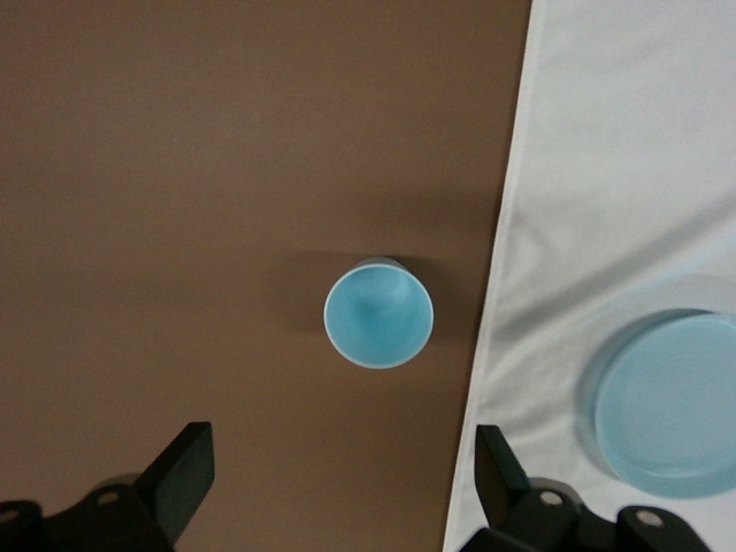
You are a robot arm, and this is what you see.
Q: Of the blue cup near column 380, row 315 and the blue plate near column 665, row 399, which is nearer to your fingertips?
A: blue cup
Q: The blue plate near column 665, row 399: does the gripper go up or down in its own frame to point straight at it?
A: down
